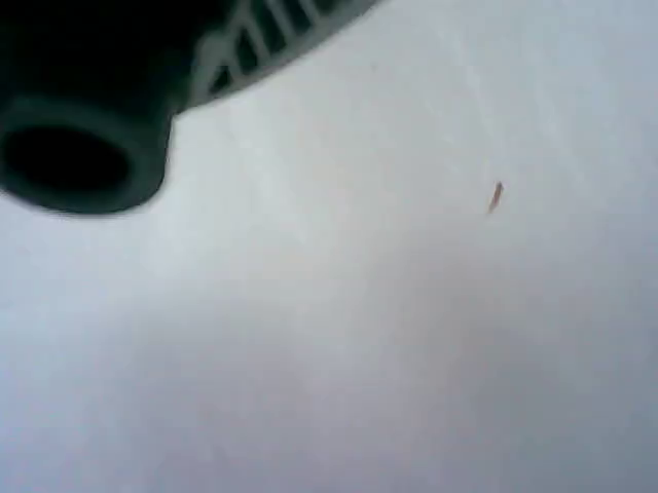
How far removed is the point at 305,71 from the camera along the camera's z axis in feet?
0.570

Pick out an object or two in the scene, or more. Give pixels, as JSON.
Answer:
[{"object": "black sleeve", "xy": [77, 154]}]
